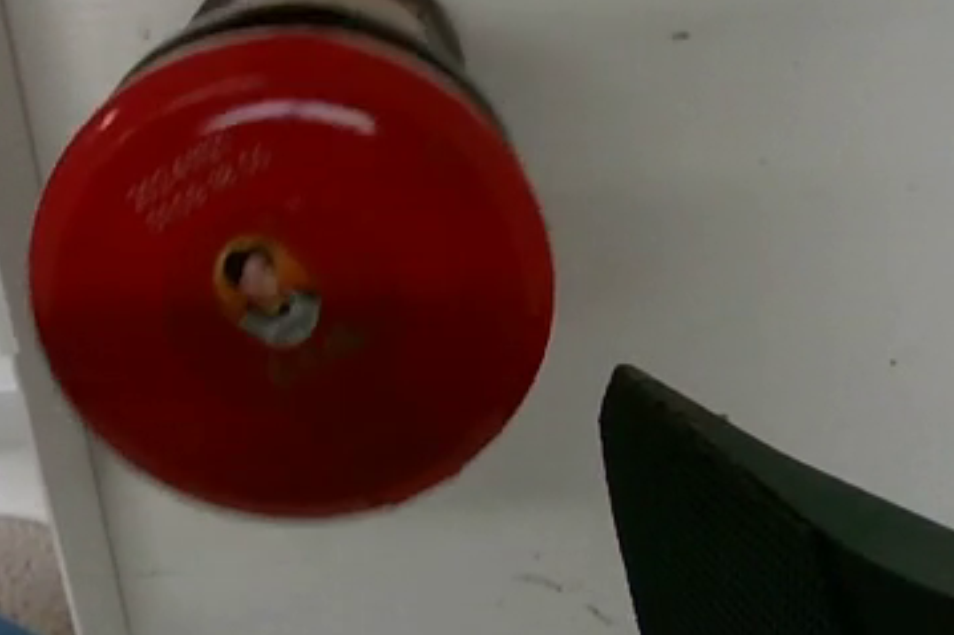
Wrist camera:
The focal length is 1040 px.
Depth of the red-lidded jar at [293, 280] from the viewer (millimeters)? That's 128 mm.
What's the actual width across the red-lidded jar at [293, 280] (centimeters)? Around 6 cm across.
